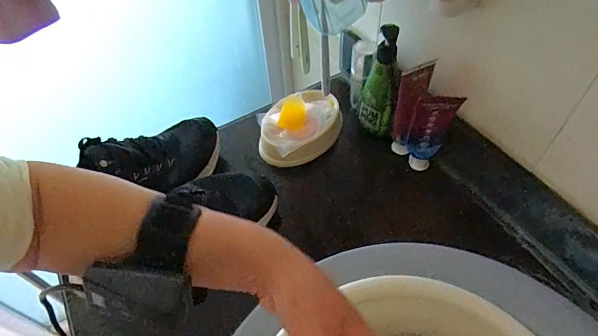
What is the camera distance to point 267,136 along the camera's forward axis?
607mm

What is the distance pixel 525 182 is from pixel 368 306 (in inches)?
9.78

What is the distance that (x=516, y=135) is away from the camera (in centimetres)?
46.2

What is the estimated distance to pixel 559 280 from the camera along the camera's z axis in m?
0.478

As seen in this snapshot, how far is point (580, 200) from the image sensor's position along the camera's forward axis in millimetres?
428

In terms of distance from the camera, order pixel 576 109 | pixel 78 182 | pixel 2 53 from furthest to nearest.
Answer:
pixel 2 53, pixel 576 109, pixel 78 182

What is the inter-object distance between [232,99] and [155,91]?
32.8cm

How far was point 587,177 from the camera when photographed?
0.415m

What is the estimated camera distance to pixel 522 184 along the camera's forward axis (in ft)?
1.599

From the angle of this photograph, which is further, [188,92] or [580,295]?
[188,92]

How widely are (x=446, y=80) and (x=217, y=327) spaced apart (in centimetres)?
41.7

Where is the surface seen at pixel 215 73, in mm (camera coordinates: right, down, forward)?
(-242, -276, 1137)

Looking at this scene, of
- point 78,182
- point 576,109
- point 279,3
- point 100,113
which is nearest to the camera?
point 78,182

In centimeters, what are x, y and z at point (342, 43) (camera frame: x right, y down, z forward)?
(7.6, -21.8, 68.4)

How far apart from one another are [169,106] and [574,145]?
122.2cm

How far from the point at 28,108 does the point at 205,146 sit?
1275 mm

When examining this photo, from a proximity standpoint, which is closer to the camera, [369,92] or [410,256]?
[410,256]

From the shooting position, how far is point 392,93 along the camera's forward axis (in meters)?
0.553

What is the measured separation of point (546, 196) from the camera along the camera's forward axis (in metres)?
0.464

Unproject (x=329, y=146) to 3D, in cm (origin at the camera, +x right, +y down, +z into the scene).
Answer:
(4.8, -3.5, 62.4)

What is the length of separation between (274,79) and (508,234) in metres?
0.765

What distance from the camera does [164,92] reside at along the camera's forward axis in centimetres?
132.7

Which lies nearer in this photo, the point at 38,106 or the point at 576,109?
the point at 576,109
